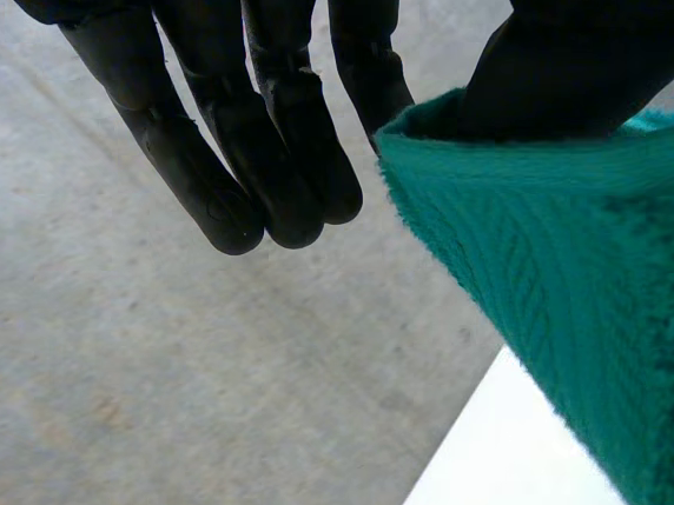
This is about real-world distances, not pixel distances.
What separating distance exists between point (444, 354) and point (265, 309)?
0.323 meters

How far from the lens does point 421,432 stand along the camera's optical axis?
0.751m

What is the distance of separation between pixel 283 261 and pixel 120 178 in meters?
0.261

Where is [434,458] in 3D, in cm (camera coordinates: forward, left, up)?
(73.8, -15.7, -33.2)

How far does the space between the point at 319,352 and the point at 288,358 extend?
51 millimetres

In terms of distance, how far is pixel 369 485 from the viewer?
2.301 feet

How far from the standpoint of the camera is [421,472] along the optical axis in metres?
0.734

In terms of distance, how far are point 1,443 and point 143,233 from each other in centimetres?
30.2

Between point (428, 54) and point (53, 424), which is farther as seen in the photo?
point (428, 54)

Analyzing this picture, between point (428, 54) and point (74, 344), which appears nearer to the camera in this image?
point (74, 344)

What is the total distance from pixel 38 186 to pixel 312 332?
1.405 feet

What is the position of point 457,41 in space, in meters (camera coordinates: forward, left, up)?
(0.866, -0.228, 0.399)

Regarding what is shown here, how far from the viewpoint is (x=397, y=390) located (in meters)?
0.752

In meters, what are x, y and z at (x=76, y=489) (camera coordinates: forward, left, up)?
(0.571, 0.322, -0.293)

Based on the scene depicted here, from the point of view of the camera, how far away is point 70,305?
1.983 feet

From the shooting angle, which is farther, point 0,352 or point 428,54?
point 428,54

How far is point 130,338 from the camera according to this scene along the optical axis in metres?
0.623

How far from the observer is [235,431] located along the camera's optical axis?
64.8 cm

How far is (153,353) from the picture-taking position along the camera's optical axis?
2.066 feet

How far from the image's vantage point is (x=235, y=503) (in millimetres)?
629

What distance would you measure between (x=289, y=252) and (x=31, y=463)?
42.6 cm
